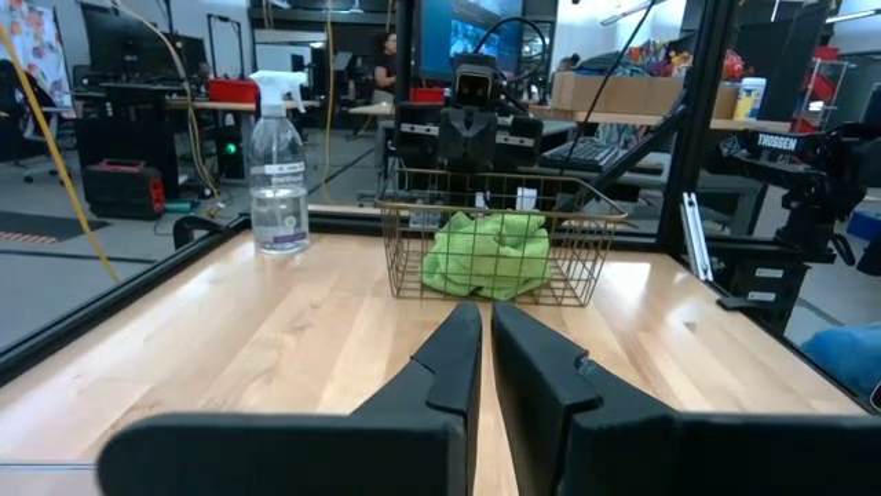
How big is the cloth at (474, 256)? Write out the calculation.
Real span ≈ 15.4 cm
Edge pixels: (426, 256), (547, 256)
Apparent span = 547 - 426 = 121 px
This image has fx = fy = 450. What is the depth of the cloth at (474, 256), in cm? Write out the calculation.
Distance = focal length × real span / apparent span = 450 × 15.4 / 121 = 57.3 cm
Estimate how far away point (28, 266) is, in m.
2.660
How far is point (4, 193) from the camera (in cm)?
397.4
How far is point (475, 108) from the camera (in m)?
0.573
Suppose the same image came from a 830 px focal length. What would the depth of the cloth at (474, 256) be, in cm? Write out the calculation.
Distance = focal length × real span / apparent span = 830 × 15.4 / 121 = 105.6 cm
